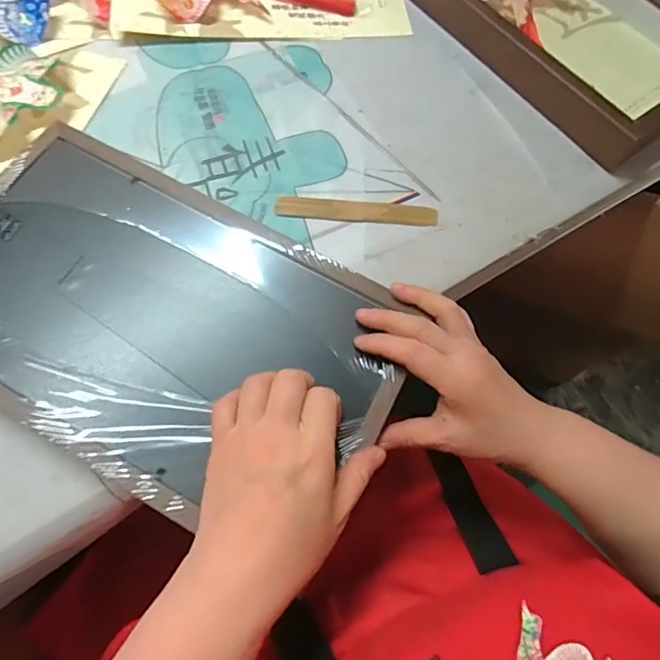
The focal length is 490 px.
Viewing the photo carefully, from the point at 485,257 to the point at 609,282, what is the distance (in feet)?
0.93

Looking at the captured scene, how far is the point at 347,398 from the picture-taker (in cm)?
34.6

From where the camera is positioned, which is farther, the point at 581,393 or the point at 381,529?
the point at 581,393

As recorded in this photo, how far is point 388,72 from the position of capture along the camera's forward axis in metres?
0.50

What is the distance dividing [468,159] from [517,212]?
2.77 inches

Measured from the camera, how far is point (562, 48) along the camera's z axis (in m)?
0.52

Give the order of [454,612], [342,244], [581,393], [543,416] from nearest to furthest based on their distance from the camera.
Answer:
1. [454,612]
2. [543,416]
3. [342,244]
4. [581,393]

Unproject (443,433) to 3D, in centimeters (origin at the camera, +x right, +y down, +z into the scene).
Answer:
(7.6, 6.7, 34.2)

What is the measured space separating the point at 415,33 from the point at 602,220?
0.992 feet

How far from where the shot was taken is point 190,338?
353 millimetres

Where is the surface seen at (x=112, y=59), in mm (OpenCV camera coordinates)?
(-228, -284, 485)

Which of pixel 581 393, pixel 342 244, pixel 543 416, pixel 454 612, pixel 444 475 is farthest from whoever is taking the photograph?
pixel 581 393

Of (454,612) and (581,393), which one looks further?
(581,393)

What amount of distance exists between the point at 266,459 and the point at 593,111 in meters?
0.43

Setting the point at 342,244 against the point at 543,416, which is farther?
the point at 342,244

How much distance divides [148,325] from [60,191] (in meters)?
0.14

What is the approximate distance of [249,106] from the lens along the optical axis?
471mm

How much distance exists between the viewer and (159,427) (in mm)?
332

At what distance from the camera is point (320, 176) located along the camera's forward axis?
44.8 cm

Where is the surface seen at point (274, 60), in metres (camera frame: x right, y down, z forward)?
(-0.059, -0.290, 0.494)

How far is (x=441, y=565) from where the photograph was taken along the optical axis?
39.5 centimetres

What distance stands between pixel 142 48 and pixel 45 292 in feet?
0.99

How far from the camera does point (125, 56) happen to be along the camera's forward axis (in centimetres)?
48.6
